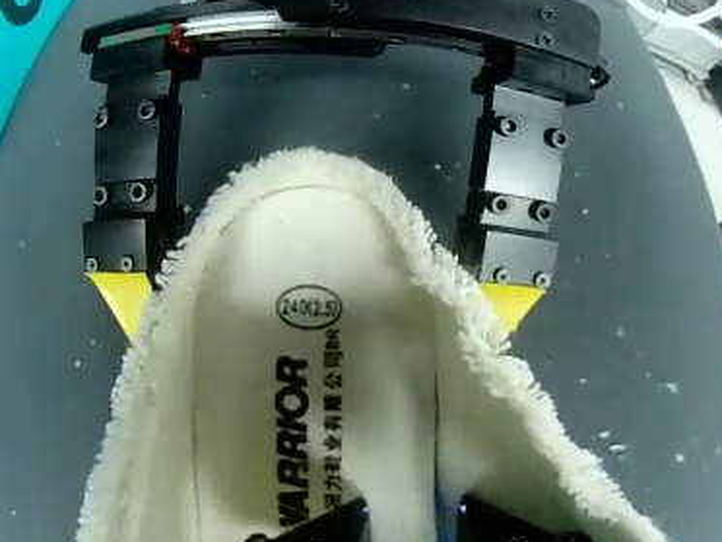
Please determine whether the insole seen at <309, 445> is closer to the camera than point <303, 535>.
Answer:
No
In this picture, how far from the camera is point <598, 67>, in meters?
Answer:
0.078 m
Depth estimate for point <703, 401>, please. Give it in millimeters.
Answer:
133 mm
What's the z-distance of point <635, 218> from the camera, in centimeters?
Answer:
15.5 cm
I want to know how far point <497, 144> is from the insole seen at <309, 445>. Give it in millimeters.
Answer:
90 mm
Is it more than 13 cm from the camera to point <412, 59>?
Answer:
Yes
